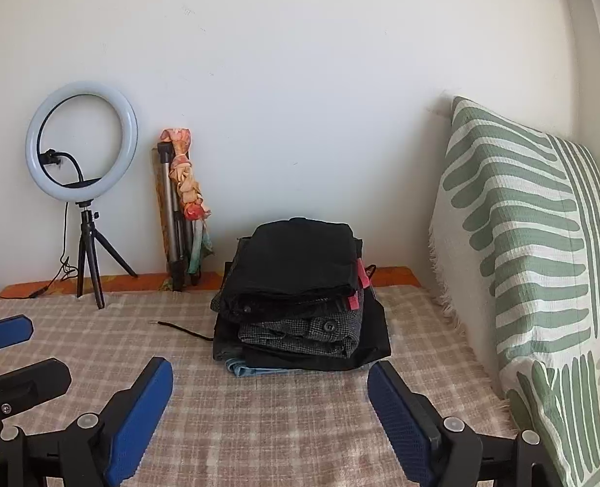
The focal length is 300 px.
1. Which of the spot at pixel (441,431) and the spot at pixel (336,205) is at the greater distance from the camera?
The spot at pixel (336,205)
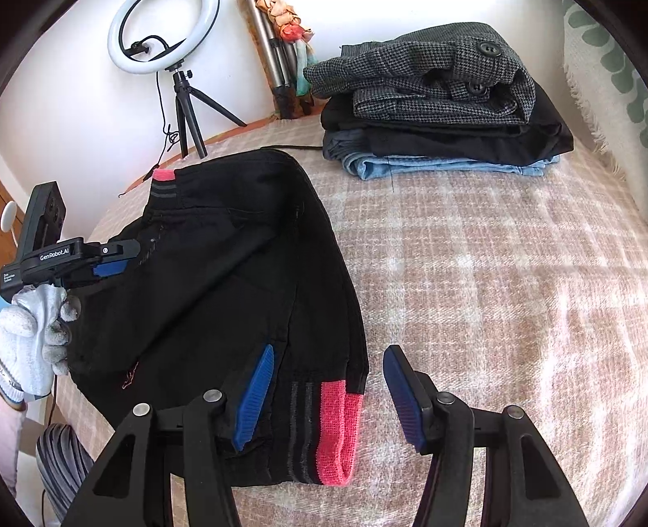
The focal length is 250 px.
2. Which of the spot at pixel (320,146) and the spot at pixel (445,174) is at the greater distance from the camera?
The spot at pixel (320,146)
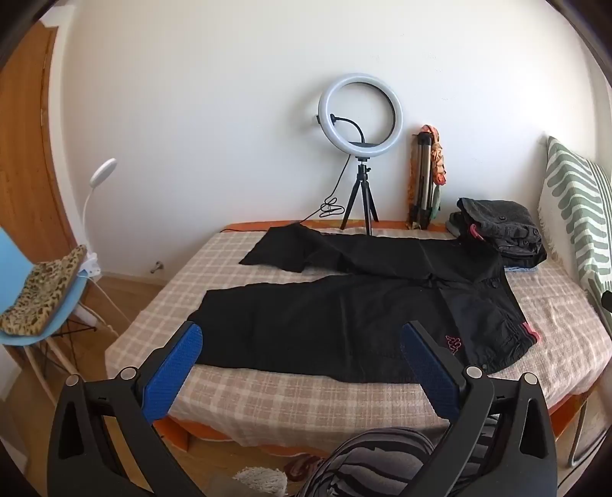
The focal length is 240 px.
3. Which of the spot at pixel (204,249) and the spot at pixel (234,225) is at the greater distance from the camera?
The spot at pixel (234,225)
